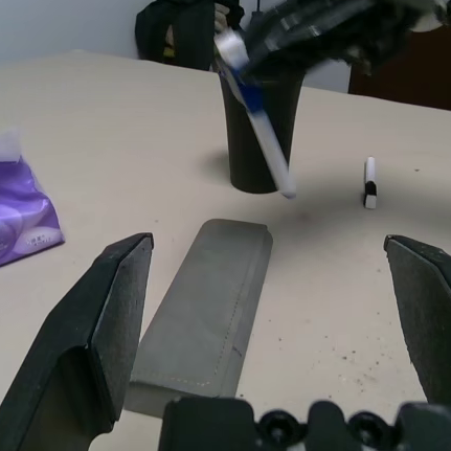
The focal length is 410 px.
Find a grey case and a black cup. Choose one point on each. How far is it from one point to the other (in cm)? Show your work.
Grey case: at (193, 346), depth ≈ 21.9 cm
Black cup: at (248, 171), depth ≈ 40.1 cm
Offset across the image ≈ 11.3 cm
Depth offset = 40.1 - 21.9 = 18.2 cm
Total distance = √(offset across the image² + depth offset²) = √(11.3² + 18.2²) = 21.4 cm
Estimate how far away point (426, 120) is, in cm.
59.6
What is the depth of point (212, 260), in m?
0.283
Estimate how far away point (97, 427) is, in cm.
8.2
